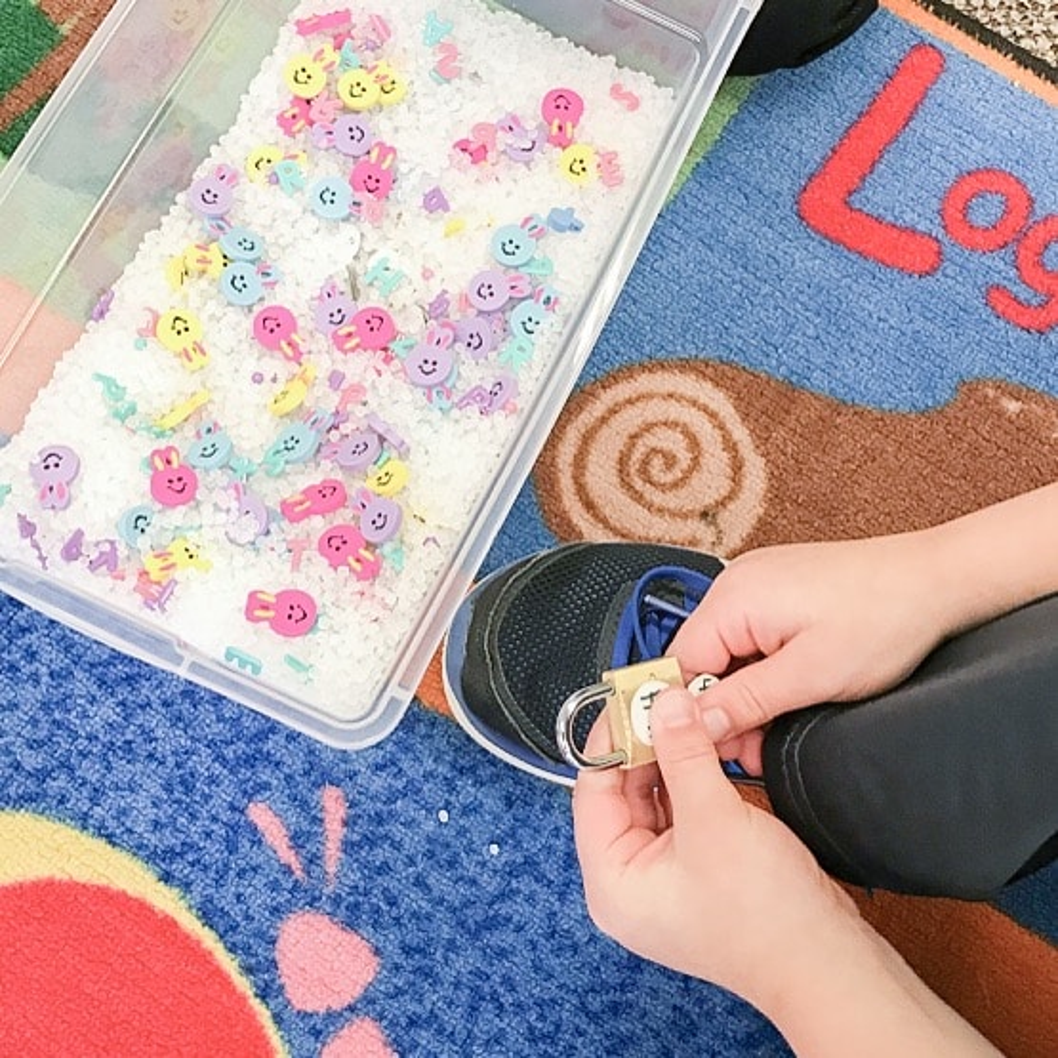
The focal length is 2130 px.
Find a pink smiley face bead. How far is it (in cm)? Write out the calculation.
Position in the image: (283, 610)
Opposite edges: (246, 605), (317, 616)
Span in pixels = sqrt((317 - 246)**2 + (616 - 605)**2) = 72 px
Real span ~ 2.8 cm
Depth = focal length * real span / span in pixels = 2130 * 2.8 / 72 = 82.8 cm
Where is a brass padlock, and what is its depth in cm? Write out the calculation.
Position in the image: (622, 712)
Opposite edges: (565, 757), (679, 668)
Span in pixels = sqrt((679 - 565)**2 + (757 - 668)**2) = 145 px
Real span ~ 4.7 cm
Depth = focal length * real span / span in pixels = 2130 * 4.7 / 145 = 69.0 cm
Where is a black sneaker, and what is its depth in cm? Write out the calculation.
Position in the image: (561, 639)
Opposite edges: (458, 719), (681, 548)
Span in pixels = sqrt((681 - 458)**2 + (719 - 548)**2) = 281 px
Real span ~ 10.9 cm
Depth = focal length * real span / span in pixels = 2130 * 10.9 / 281 = 82.6 cm
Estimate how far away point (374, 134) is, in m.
0.883
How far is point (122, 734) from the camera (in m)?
0.841
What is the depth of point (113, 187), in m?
0.865
